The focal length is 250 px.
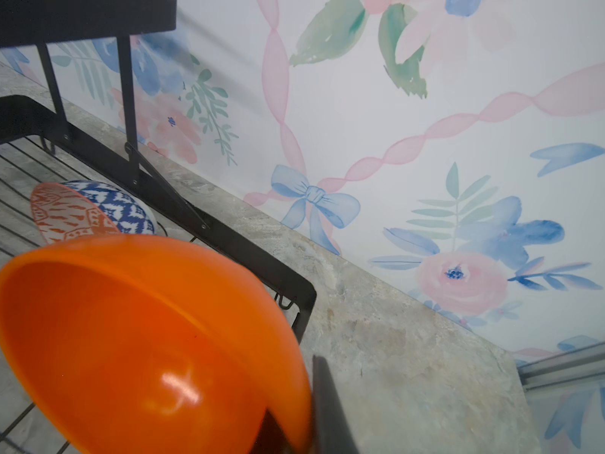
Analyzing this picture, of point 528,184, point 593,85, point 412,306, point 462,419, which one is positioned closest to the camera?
point 593,85

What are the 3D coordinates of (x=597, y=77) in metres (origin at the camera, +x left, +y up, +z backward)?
(-0.267, 0.126, -0.230)

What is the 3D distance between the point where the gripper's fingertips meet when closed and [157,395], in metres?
0.060

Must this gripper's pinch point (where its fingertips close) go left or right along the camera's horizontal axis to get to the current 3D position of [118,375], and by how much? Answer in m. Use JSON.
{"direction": "left", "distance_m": 0.073}

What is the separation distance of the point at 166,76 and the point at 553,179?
495 millimetres

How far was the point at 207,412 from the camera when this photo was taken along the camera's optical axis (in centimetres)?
10.1

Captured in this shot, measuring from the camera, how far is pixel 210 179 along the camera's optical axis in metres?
0.426

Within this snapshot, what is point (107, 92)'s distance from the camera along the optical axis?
385mm

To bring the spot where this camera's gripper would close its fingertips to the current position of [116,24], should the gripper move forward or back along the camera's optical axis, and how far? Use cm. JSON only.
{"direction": "forward", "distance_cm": 4.2}

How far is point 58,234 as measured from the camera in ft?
0.818

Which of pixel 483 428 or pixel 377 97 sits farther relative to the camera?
pixel 483 428

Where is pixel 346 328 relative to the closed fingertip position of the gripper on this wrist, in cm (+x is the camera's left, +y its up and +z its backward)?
(-6.4, -8.6, -26.8)

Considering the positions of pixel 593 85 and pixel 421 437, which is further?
pixel 421 437

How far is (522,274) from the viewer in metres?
0.369

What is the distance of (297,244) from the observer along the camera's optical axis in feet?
1.367

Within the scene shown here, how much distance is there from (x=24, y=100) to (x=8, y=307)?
0.355 m

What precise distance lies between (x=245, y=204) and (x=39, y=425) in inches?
12.27

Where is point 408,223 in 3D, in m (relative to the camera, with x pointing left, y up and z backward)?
(-0.156, 0.005, -0.374)

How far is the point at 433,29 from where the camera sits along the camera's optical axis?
24.3cm

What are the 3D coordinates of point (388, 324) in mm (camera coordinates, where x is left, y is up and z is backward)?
(-133, -143, -395)

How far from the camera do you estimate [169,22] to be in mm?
168

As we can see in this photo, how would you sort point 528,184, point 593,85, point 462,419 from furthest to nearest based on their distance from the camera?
point 462,419
point 528,184
point 593,85

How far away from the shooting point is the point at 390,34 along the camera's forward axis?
25.5 cm

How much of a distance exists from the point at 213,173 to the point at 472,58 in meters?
0.365

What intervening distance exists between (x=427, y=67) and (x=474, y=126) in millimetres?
80

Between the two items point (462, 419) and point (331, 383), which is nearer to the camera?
point (331, 383)

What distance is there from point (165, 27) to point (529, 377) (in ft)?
2.289
